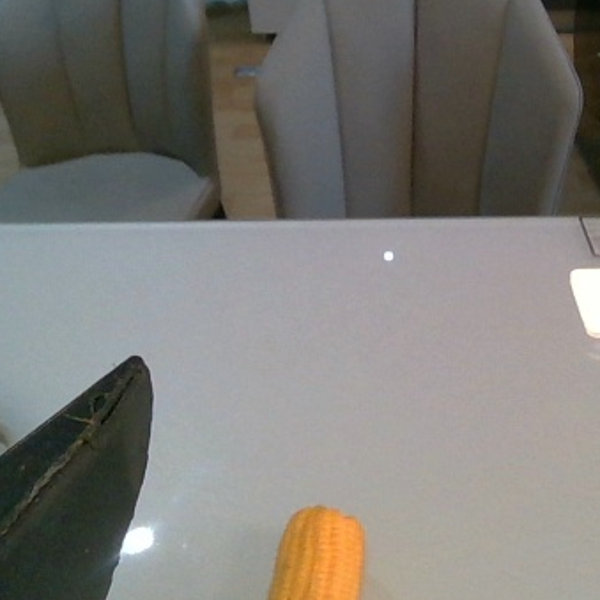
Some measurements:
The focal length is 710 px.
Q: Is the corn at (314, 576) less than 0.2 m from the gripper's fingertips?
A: No.
